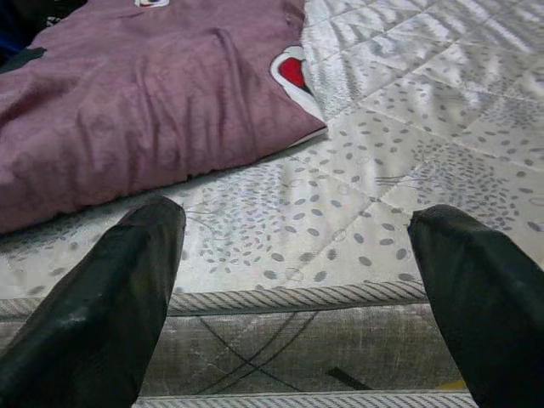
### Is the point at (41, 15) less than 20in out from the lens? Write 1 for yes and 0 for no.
0

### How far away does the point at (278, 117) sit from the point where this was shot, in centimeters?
Depth: 28.8cm.

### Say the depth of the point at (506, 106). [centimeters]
32.5cm or so.

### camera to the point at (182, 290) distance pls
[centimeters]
About 20.8cm.

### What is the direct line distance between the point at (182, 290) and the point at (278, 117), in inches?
My estimate is 6.2in.

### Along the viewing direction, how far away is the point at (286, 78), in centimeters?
The camera is 33.2cm from the point at (286, 78).

